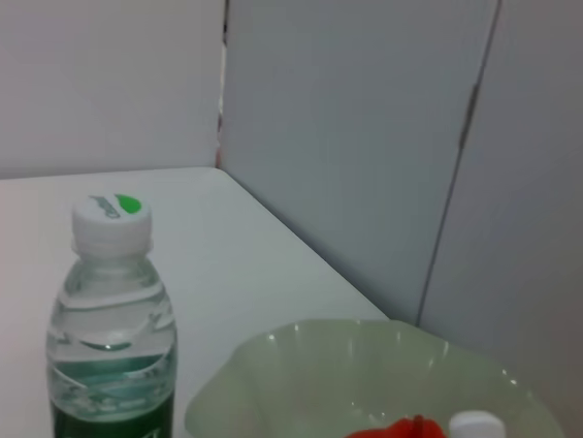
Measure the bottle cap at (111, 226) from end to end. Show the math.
Physical size ~ 2.9 cm
Edge pixels: (111, 194), (111, 257)
Apparent size = 257 - 194 = 63 px
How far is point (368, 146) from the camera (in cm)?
56.0
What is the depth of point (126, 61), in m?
0.72
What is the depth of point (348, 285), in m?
0.59
